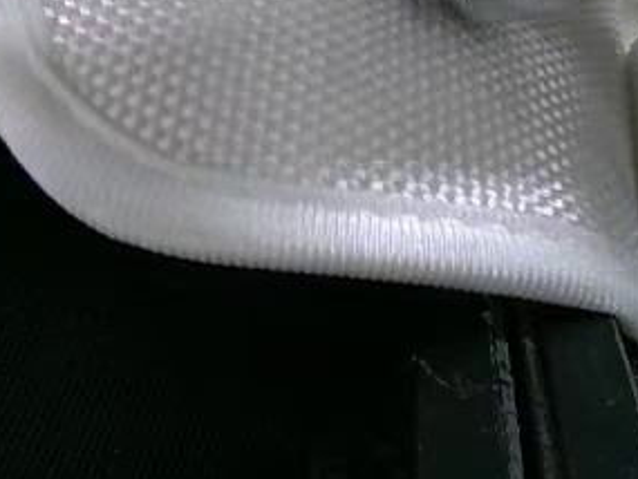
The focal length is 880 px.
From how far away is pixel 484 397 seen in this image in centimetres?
6.3

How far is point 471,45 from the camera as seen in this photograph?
0.078 m

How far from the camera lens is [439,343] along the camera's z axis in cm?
6.8

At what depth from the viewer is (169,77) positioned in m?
0.069

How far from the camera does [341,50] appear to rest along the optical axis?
7.3cm

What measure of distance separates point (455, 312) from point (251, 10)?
0.030 metres

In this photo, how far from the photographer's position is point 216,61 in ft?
0.229

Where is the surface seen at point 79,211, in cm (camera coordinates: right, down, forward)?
(-1.8, -0.2, 6.8)

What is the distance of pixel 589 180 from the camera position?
0.076 m

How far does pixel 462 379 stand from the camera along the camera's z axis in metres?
0.064

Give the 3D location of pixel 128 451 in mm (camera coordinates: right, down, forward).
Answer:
(-17, 19, 80)

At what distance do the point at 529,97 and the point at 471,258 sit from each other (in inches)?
0.77

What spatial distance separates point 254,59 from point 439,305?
2.5 cm

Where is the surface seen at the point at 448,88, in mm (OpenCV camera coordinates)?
(11, -13, 74)

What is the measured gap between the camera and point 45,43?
0.069 meters

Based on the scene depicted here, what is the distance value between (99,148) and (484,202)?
1.16 inches
